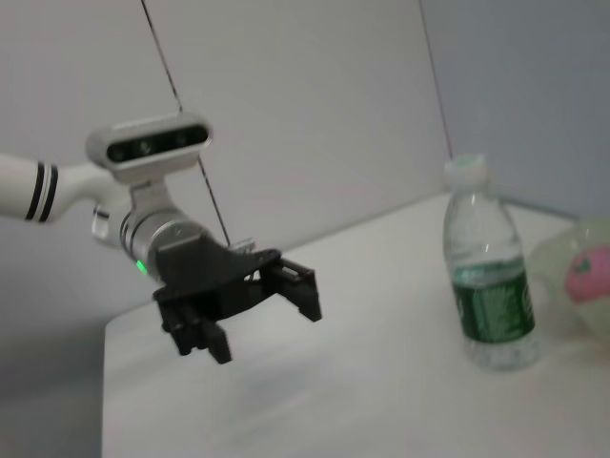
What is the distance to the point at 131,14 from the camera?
2.590 feet

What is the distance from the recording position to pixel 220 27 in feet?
2.70

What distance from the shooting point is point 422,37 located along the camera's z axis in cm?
91.1

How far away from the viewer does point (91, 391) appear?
0.89 meters

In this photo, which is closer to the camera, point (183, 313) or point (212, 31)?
point (183, 313)

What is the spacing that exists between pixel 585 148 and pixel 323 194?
0.39 metres

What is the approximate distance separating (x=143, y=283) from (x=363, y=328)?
15.90 inches

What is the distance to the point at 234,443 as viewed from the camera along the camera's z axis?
48.9 cm

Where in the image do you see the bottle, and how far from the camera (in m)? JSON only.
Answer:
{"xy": [491, 287], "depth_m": 0.451}

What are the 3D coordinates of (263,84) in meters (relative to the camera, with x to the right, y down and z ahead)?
(-0.071, -0.216, 0.859)

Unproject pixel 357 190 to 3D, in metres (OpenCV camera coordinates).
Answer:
(0.076, -0.065, 0.943)

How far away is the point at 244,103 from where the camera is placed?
2.816ft

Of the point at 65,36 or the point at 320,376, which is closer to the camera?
the point at 320,376

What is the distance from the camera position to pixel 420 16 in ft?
2.96

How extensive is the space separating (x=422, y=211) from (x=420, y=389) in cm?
47.7

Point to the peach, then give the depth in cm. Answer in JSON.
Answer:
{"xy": [591, 272], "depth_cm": 49.0}

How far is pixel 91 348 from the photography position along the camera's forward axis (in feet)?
2.86

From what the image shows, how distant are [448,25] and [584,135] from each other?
0.930 feet

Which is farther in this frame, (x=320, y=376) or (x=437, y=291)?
(x=437, y=291)
